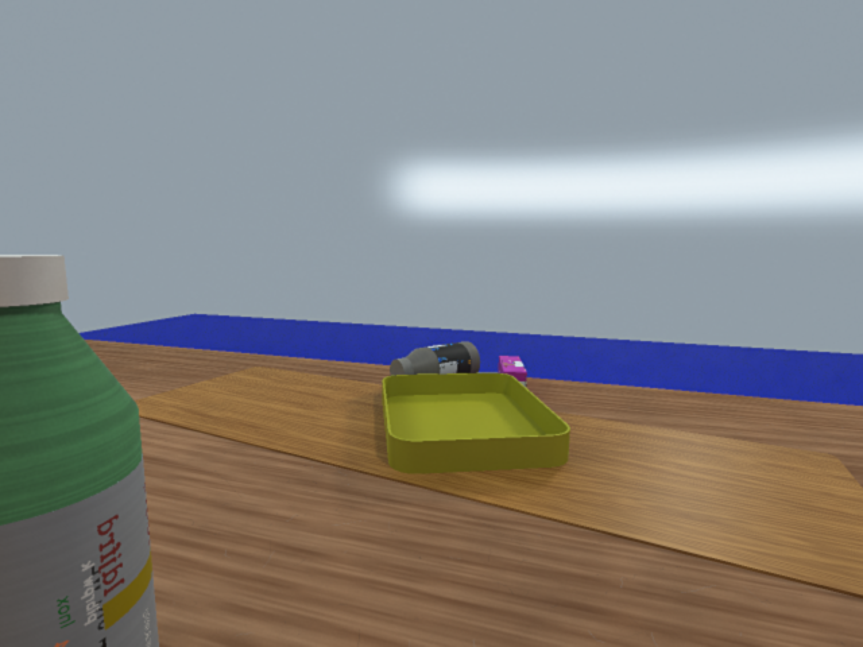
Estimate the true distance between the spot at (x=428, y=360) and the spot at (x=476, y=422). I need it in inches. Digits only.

4.7

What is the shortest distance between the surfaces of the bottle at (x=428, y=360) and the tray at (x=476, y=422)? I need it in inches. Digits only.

0.2

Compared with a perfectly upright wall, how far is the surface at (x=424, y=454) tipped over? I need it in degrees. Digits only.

0

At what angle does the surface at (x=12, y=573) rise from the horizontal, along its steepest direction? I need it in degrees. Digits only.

90

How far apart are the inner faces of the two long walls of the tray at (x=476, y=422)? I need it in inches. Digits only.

5.5

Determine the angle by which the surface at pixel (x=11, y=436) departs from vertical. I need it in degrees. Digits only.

28

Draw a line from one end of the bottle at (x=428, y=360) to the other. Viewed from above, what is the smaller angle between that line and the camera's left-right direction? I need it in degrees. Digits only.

38

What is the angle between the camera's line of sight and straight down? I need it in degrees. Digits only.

81

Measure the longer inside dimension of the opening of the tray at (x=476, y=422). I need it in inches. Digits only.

7.2

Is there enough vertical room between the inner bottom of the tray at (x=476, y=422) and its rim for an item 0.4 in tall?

Yes

